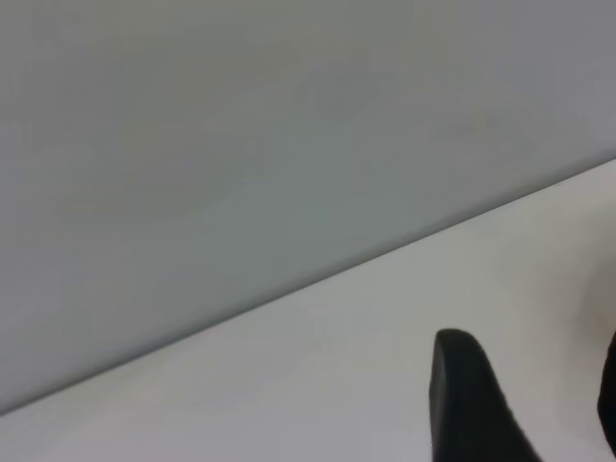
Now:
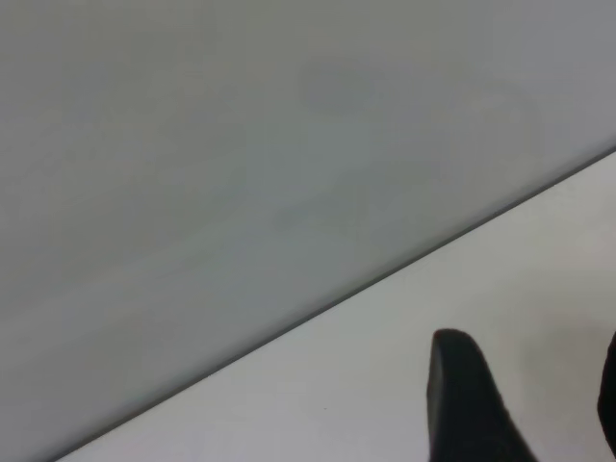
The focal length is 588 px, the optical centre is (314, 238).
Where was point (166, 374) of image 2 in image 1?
[254, 295]
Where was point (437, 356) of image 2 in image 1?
on the gripper
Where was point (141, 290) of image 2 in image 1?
[240, 224]
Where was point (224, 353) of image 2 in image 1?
[295, 287]
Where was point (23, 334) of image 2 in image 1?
[169, 243]
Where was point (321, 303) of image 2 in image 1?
[369, 259]
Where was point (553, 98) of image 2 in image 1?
[553, 108]
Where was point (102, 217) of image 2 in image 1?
[219, 169]
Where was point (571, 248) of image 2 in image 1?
[572, 228]
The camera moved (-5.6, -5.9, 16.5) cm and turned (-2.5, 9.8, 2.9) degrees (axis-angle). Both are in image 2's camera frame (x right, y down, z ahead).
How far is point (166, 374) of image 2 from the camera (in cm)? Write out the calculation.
Match in image 1: (254, 295)
Lens distortion: small
Corrected for the turn = (254, 295) rotated by (2.5, -9.8, -2.9) degrees = (152, 276)
Shift in y = 276 - 374 = -98 px
Pixels from centre = 276 - 238 = 38 px
Depth = (focal length * move down - pixels from centre * move ahead) / shift = (588 * (-5.9) - 38 * 16.5) / (-98) = (-3469.2 - 627) / (-98) = -4096.2 / (-98) = 41.8 cm
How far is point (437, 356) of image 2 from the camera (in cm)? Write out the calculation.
Match in image 1: it moves with the camera, so can't triangulate
Depth by eye ~ 11.3 cm
